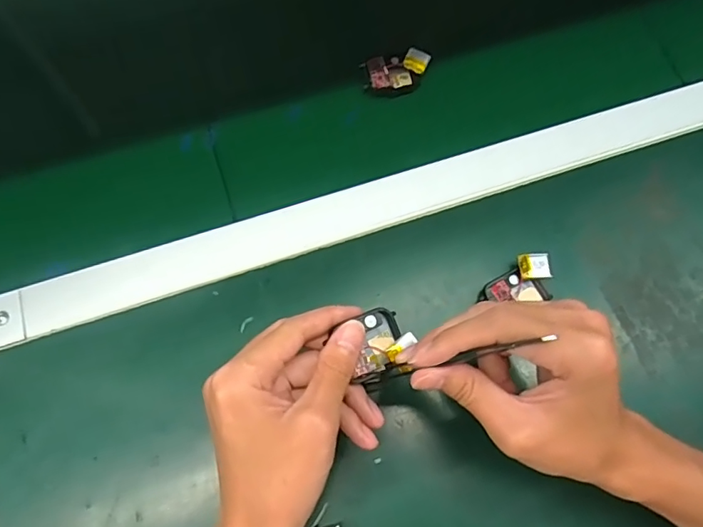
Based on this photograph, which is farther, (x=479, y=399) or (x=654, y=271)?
(x=654, y=271)

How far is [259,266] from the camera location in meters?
0.386

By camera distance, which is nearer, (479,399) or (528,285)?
(479,399)

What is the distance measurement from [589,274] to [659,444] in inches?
5.54

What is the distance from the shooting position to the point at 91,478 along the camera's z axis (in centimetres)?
34.1

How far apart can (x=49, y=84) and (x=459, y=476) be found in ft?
2.372

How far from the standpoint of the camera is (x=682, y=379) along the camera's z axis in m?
0.373

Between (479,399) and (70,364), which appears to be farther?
(70,364)

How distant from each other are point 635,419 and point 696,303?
0.145 metres

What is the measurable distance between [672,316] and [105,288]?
1.374ft

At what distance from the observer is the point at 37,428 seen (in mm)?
351

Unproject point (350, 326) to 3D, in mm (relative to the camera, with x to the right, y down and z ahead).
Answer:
(-1, 36, 300)

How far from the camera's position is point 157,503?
335mm

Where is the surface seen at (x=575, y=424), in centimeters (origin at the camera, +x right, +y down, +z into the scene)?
(11.2, 8.1, 26.0)

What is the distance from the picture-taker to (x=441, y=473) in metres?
0.345

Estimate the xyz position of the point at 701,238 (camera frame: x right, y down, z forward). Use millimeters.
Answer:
(275, -19, 407)

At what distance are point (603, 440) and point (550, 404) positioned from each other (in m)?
0.035

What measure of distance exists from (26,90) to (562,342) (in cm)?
72.8

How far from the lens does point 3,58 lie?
63.6 cm

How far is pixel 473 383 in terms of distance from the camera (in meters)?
0.278

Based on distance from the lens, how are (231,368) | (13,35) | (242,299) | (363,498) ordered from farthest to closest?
(13,35) → (242,299) → (363,498) → (231,368)

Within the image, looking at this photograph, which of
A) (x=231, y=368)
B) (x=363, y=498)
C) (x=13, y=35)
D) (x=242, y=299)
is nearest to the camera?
(x=231, y=368)

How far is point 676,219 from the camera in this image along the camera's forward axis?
415 mm
